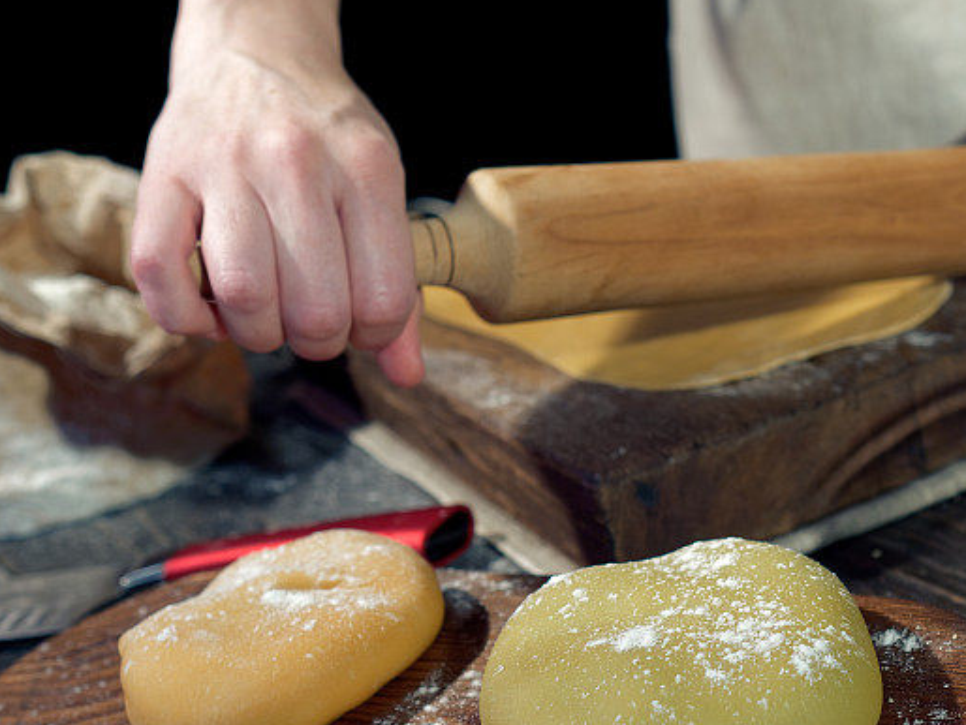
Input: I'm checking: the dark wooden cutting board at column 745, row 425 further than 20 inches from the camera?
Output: yes
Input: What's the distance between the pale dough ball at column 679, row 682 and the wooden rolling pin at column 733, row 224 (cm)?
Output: about 27.7 centimeters
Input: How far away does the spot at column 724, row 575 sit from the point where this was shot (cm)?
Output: about 59.2 centimeters
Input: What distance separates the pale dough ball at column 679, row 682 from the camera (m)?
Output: about 0.547 meters
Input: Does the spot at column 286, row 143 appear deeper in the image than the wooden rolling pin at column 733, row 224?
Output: no
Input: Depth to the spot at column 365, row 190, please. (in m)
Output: about 0.663 meters
